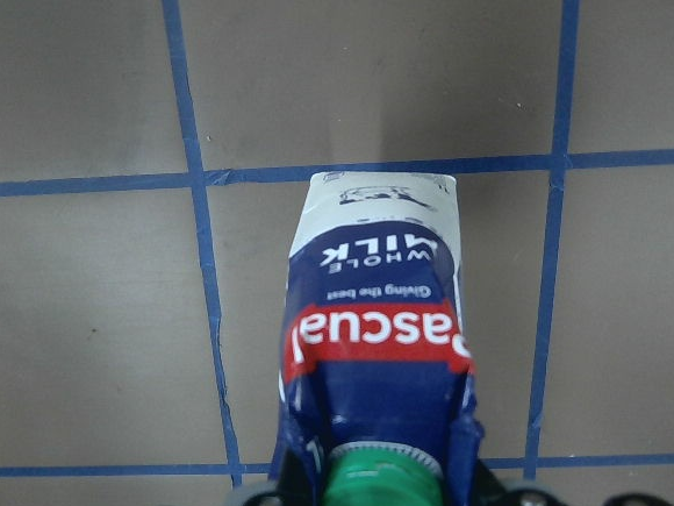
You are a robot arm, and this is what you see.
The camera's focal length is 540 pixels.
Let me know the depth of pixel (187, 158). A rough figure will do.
Approx. 14 inches.
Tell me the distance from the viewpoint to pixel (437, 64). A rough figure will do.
Approx. 13 inches.
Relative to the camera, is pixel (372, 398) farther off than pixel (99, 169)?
No.
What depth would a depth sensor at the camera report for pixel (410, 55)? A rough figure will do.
Approx. 13 inches.
